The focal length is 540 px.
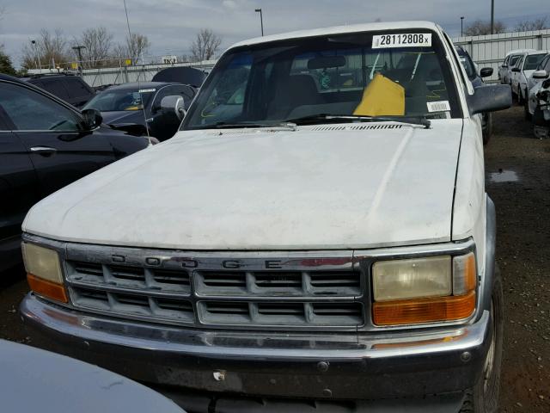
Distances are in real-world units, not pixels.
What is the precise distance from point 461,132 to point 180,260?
1.71 meters

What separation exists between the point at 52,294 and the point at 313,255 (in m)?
1.18

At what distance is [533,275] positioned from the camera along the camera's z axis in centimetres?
405

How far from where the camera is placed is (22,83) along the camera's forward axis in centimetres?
452

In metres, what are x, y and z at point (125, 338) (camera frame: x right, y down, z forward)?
(-0.56, 0.50, 2.03)

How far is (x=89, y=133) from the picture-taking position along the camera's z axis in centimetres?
496

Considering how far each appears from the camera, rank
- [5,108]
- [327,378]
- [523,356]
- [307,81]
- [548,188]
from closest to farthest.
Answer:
1. [327,378]
2. [523,356]
3. [307,81]
4. [5,108]
5. [548,188]

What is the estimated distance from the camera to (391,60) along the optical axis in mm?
3406

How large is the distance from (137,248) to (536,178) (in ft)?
21.5

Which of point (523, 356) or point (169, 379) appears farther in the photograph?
point (523, 356)

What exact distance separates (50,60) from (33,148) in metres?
36.4

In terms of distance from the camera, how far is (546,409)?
2.56m

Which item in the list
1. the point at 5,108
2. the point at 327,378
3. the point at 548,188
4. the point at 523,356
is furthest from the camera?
the point at 548,188

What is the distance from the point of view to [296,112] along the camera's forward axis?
3.40 meters

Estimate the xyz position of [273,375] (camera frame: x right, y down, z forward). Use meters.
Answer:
(0.00, 0.58, 1.84)

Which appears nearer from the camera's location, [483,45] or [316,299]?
[316,299]

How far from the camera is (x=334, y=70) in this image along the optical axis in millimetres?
3523

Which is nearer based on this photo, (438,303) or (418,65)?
(438,303)

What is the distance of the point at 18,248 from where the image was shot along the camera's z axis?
157 inches

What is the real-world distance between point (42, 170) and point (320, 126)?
7.91 feet

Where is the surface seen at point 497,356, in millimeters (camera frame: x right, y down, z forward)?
(1001, 676, 2422)

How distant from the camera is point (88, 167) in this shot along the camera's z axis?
4.76 metres

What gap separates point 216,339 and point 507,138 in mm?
9969
